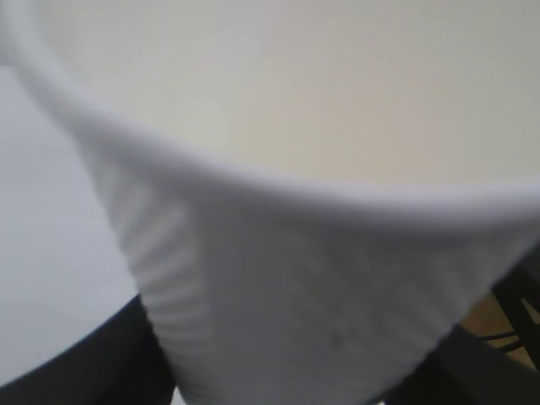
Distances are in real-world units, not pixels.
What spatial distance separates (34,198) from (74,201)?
33 millimetres

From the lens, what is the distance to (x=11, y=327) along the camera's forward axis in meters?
0.267

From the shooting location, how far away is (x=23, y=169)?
0.400 meters

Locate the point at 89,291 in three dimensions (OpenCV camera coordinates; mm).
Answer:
(-129, 73, 299)

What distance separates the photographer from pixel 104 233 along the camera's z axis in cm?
34.8

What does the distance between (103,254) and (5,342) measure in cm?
9.0

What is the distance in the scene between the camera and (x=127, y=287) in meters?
0.306

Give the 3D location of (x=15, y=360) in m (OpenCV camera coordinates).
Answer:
(-0.151, 0.102, 0.249)

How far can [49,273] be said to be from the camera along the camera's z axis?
0.308 meters

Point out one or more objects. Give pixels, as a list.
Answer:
- cup (295, 279)

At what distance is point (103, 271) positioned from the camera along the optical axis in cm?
31.6

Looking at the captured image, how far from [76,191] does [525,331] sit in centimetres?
38.2

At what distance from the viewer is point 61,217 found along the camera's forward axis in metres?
0.356

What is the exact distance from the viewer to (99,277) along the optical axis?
31.1 cm

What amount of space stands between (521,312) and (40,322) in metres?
0.330
